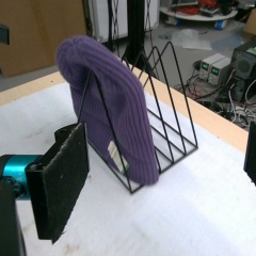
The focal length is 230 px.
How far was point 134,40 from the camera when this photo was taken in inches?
54.84

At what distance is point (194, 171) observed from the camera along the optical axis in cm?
40.1

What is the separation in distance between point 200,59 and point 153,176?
195.2 cm

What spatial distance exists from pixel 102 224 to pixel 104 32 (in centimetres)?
196.9

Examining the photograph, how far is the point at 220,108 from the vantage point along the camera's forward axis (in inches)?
60.01

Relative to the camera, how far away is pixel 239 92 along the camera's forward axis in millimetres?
1538

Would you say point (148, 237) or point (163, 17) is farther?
point (163, 17)

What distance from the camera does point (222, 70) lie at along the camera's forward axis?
1.66m

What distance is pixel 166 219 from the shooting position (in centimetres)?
33.9

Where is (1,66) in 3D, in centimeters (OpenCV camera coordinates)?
(-95.6, -46.6, 181.7)

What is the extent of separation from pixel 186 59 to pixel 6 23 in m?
1.44

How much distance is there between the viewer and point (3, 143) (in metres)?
0.47

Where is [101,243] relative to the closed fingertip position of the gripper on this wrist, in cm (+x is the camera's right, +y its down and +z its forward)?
(-5.1, 15.2, 20.8)

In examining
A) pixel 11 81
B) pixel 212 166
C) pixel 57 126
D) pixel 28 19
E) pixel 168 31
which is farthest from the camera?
pixel 168 31

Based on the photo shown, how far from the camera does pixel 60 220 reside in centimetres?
7.7

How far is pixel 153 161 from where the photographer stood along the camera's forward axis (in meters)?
0.35

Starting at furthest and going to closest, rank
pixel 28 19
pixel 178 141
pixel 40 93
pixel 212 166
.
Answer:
pixel 28 19, pixel 40 93, pixel 178 141, pixel 212 166

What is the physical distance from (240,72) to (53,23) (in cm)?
140.0

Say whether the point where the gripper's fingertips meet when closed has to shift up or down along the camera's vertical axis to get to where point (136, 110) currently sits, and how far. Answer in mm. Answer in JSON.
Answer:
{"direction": "up", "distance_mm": 28}

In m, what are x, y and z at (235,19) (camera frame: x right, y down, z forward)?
(1.345, -1.357, 2.805)

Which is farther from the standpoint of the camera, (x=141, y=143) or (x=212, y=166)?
(x=212, y=166)

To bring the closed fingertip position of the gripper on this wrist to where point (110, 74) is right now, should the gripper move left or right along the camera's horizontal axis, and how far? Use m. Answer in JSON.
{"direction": "left", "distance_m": 0.036}

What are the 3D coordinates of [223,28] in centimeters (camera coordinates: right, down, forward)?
(110.5, -115.3, 259.9)

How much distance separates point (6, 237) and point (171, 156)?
0.39 m

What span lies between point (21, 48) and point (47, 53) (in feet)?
0.62

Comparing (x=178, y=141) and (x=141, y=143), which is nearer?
(x=141, y=143)

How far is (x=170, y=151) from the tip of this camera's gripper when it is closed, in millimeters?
303
